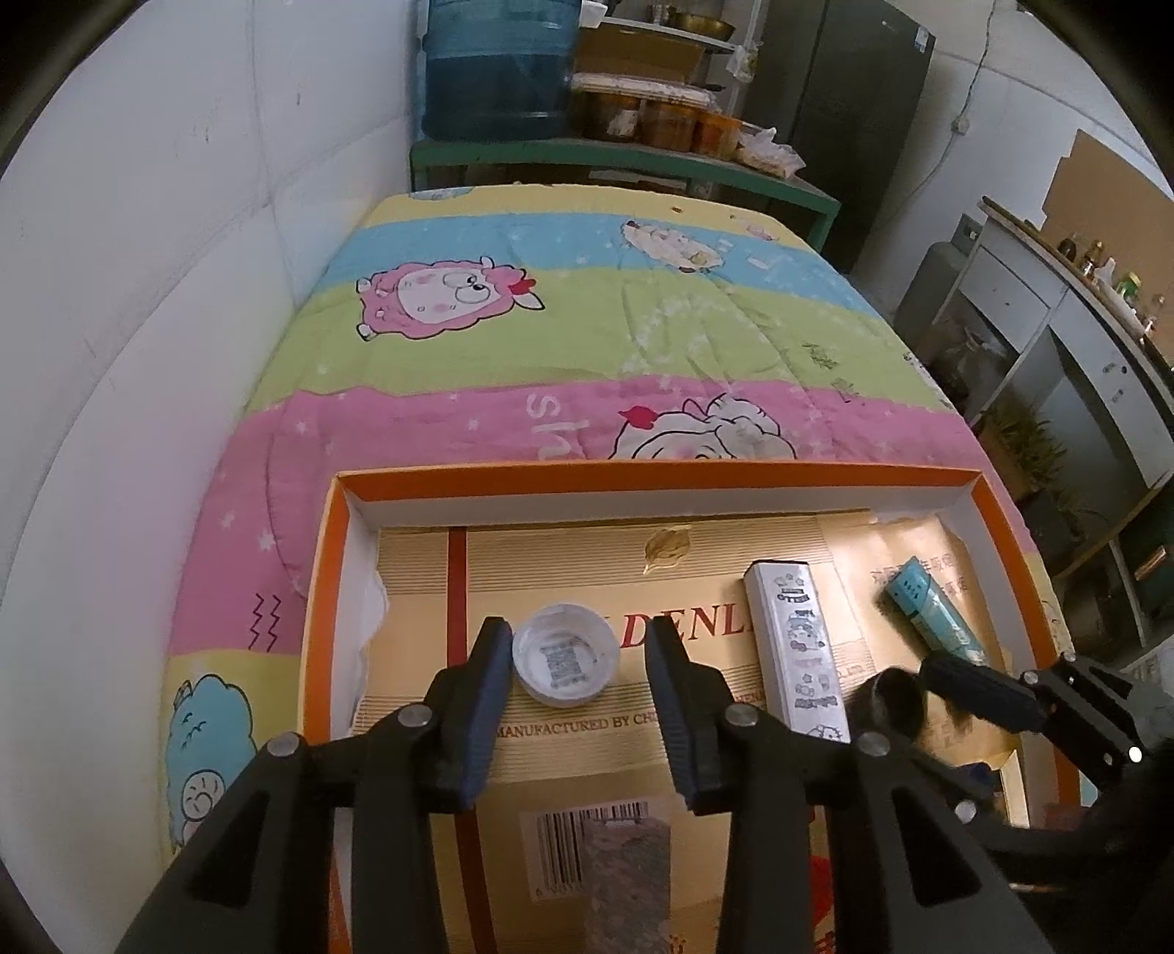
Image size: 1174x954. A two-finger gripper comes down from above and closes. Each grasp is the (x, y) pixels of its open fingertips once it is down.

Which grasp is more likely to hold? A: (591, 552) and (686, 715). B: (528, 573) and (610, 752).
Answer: B

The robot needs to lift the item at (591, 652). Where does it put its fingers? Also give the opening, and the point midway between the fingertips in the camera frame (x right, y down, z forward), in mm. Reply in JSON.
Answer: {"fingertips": [[481, 636], [650, 679]], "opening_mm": 53, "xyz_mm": [-5, 44, 130]}

